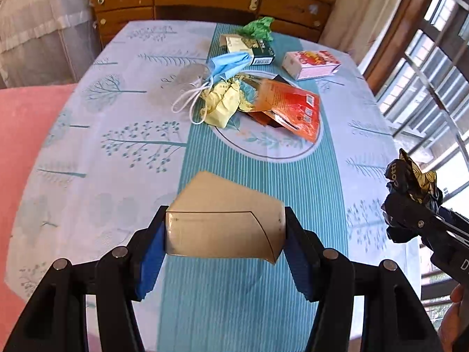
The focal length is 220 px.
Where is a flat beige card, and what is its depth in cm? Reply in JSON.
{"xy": [223, 218], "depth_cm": 9.9}
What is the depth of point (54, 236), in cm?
19.7
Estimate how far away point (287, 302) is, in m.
0.20
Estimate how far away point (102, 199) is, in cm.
23.4
